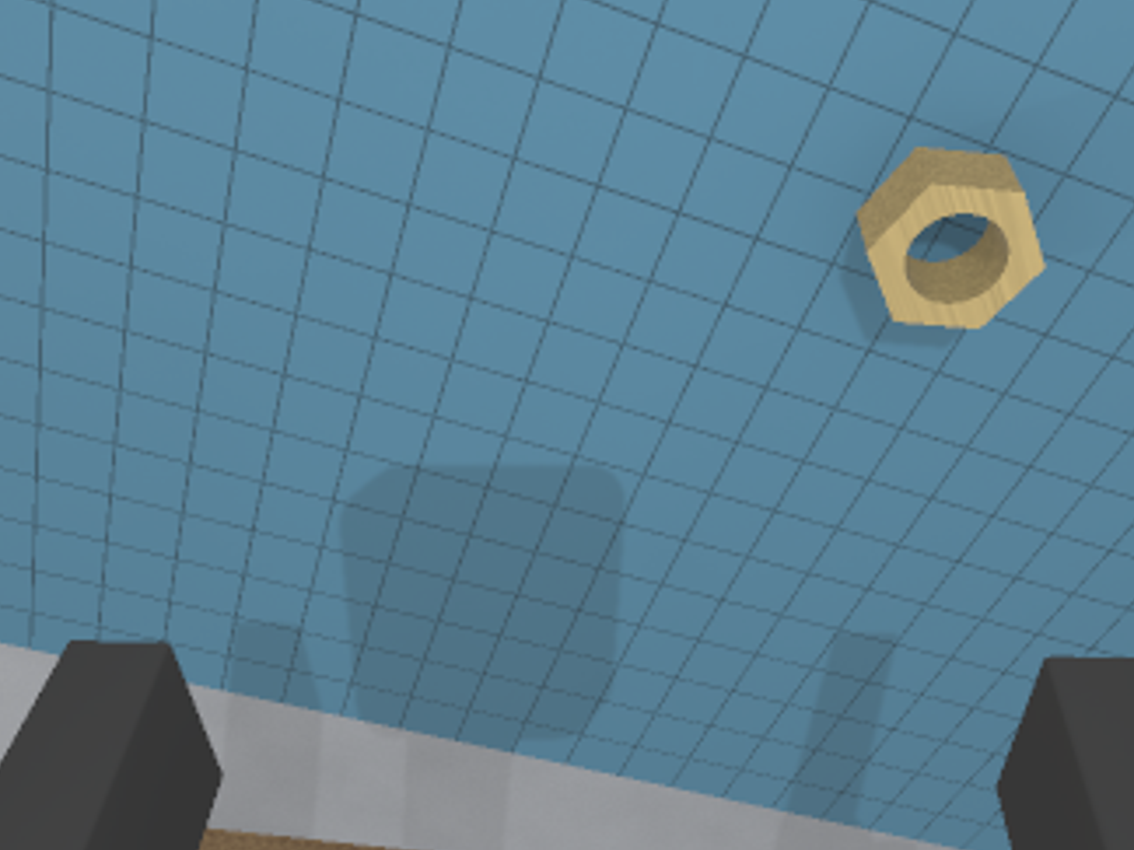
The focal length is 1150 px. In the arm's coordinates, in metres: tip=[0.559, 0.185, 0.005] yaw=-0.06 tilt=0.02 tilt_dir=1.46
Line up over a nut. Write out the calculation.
Nut: at (971, 271)
Where the gripper would land: (625, 364)
Gap right in the picture ~ 0.044 m
Gap up in the picture ~ 0.019 m
Picture right, in the arm's axes = (cos(yaw), sin(yaw)) = (cos(-0.06), sin(-0.06)) = (0.998, -0.060)
Picture up, in the arm's axes = (-sin(yaw), cos(yaw)) = (0.060, 0.998)
Move = gap right * picture right + gap up * picture up = 0.044 * (0.998, -0.060) + 0.019 * (0.060, 0.998) = (0.045, 0.016) m
Goal = tip + move = (0.559, 0.185) + (0.045, 0.016) = (0.604, 0.201) m
Length of the move = sqrt(0.045**2 + 0.016**2) = 0.048 m
Already lined up (within 0.02 m)? 0.048 >= 0.02, so no
